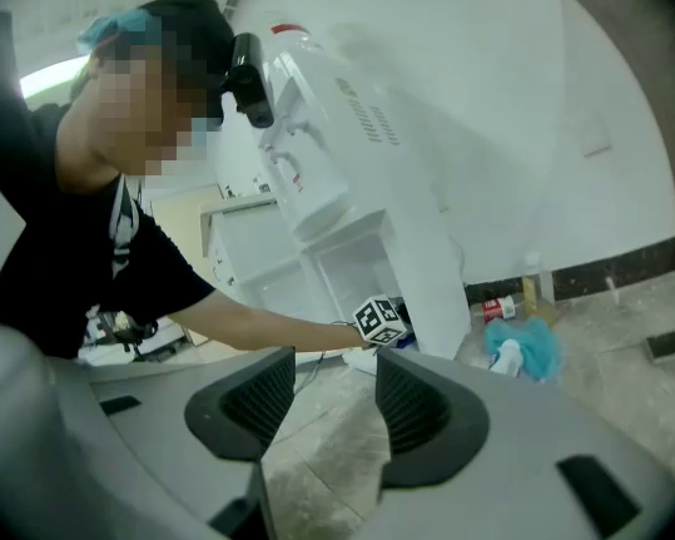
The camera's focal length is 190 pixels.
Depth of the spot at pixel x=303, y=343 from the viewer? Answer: Somewhere near 34.9cm.
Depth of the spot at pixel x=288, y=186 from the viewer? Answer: Somewhere near 47.7cm.
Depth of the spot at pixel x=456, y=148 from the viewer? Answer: Somewhere near 40.3cm.
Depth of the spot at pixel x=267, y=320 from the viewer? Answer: Somewhere near 33.4cm.
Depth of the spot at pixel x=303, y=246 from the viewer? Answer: Somewhere near 48.5cm.
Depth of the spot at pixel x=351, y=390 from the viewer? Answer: Somewhere near 44.7cm.
